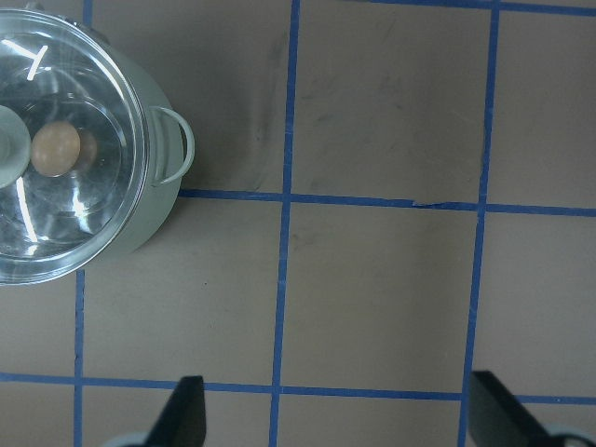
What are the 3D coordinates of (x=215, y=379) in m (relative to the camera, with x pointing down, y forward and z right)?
(0.197, 0.534, -0.109)

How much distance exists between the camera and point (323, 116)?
20.17 inches

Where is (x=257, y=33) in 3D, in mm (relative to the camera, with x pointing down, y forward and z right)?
(-220, 504, -54)

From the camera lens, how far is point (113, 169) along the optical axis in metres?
0.465

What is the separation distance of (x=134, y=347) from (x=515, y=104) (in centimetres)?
54.9

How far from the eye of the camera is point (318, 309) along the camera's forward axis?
0.530 metres

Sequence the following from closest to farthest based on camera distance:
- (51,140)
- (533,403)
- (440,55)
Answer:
1. (51,140)
2. (440,55)
3. (533,403)

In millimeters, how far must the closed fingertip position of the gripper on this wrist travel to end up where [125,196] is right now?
301

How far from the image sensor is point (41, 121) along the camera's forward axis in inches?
18.05

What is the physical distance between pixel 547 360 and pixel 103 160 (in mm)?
579

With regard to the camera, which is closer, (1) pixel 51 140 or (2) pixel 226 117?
(1) pixel 51 140

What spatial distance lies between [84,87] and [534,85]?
0.509m

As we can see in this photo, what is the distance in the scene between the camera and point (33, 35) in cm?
38.5

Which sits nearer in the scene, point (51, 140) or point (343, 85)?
point (51, 140)

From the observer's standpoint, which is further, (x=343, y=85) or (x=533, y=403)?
(x=533, y=403)

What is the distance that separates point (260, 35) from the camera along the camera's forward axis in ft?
1.653

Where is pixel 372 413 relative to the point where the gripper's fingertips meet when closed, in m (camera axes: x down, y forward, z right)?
(0.183, 0.381, 0.075)

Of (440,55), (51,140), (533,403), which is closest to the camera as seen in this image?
(51,140)

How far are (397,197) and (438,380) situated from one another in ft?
0.771

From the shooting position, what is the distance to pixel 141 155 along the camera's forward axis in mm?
384

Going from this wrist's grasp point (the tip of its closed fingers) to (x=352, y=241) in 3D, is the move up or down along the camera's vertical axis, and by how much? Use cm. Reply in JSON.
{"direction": "up", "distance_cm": 3.4}

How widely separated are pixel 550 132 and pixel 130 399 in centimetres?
60.9

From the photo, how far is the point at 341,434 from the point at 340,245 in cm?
24.0

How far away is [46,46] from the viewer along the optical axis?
15.85 inches

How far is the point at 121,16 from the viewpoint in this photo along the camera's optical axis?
0.500m

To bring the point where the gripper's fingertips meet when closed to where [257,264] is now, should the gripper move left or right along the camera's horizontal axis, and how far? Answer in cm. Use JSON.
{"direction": "left", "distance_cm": 6.7}

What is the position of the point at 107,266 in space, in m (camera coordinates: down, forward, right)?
(0.056, 0.521, -0.238)
